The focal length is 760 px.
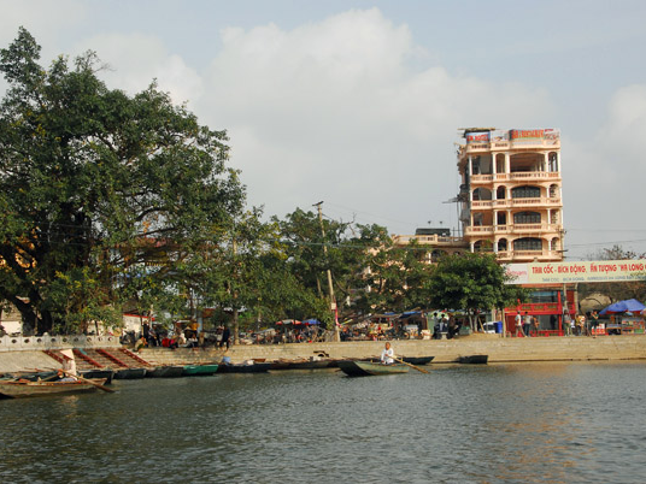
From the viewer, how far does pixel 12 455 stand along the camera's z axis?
17108 millimetres

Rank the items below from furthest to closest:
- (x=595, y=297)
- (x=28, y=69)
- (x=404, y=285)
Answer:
(x=595, y=297) → (x=404, y=285) → (x=28, y=69)

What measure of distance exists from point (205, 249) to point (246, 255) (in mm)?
2130

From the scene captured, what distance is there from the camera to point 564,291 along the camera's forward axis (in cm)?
4849

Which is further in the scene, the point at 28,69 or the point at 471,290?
the point at 471,290

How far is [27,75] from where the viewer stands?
35652mm

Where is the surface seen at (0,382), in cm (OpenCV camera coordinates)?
(-1117, 487, 2659)

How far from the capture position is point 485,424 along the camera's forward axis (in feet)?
65.7

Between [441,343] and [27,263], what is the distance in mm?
22075

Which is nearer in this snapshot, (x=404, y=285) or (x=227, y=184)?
(x=227, y=184)

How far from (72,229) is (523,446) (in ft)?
88.7

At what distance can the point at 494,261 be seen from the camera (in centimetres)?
4461

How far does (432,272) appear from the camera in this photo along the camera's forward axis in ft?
164

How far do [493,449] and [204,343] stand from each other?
26.4 metres

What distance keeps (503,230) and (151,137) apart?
1375 inches

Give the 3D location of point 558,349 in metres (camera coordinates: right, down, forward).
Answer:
(12.73, 5.83, 40.91)

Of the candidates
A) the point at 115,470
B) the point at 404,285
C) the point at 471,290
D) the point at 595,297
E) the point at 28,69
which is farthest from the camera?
the point at 595,297

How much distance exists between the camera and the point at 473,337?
139 feet

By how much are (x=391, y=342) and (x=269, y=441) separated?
23.1m

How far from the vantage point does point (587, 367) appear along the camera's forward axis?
36191mm

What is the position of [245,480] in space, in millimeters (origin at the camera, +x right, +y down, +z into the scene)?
(-1463, 4507, 14371)

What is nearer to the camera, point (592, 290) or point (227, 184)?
point (227, 184)

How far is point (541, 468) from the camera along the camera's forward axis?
47.9 ft
